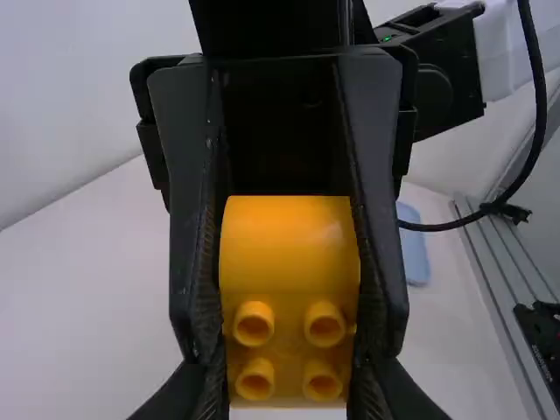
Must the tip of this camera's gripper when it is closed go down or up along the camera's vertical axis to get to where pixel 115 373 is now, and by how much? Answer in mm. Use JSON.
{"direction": "down", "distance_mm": 114}

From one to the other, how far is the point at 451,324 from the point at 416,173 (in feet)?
1.652

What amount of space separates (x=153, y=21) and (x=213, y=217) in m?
0.669

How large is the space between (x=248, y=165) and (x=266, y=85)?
1.11 inches

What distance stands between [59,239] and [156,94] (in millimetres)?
437

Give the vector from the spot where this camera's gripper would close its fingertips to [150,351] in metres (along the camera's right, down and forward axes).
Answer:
(-0.138, 0.104, 0.245)

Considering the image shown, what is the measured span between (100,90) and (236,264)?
0.581 meters

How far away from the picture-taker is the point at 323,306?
0.072 m

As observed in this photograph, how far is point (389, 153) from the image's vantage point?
2.93 inches

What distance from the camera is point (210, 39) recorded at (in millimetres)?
113

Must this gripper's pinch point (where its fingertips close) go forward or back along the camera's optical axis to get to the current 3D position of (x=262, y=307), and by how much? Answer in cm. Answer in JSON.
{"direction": "back", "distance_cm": 2.1}

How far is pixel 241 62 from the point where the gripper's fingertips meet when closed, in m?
0.081

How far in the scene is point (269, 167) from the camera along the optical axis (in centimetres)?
12.0

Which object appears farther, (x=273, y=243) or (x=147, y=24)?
(x=147, y=24)

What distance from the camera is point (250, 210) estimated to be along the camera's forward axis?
78 mm

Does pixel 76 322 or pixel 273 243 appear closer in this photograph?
pixel 273 243

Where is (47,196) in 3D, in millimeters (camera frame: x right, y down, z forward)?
(-357, -25, 503)

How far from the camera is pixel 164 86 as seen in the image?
89mm

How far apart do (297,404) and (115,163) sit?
2.146 ft

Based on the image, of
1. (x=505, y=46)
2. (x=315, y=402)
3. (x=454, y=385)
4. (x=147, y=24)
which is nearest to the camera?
(x=315, y=402)

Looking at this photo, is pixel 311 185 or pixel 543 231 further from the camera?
pixel 543 231

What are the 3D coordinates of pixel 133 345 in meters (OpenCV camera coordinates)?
(-0.155, 0.133, 0.341)

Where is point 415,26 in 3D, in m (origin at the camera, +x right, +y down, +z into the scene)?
(0.070, -0.103, 0.186)

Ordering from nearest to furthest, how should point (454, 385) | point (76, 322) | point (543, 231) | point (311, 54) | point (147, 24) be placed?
point (311, 54) < point (76, 322) < point (454, 385) < point (147, 24) < point (543, 231)

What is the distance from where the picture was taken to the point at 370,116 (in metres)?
0.080

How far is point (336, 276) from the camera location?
0.238 feet

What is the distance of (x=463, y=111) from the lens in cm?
18.8
